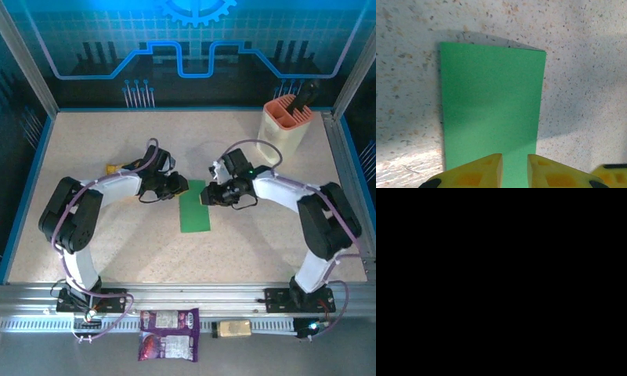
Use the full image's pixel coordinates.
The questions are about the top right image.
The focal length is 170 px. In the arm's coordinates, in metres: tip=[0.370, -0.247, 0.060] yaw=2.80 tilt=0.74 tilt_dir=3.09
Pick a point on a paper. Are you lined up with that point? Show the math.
Paper: pixel (491, 106)
Going straight down, the gripper lands at: (474, 133)
Error right in the picture ≈ 0.016 m
Error up in the picture ≈ 0.018 m
Picture right, in the arm's axes = (cos(yaw), sin(yaw)) = (cos(2.80), sin(2.80)) = (-0.942, 0.335)
Picture up, in the arm's axes = (-sin(yaw), cos(yaw)) = (-0.335, -0.942)
Move = error right · picture right + error up · picture up = 0.016 · (-0.942, 0.335) + 0.018 · (-0.335, -0.942) = (-0.021, -0.012) m
New position = tip + move = (0.370, -0.247) + (-0.021, -0.012) = (0.349, -0.259) m
Length of the move = √((-0.021)² + (-0.012)²) = 0.024 m
Lined up (within 0.02 m)? 0.024 ≥ 0.02, so no
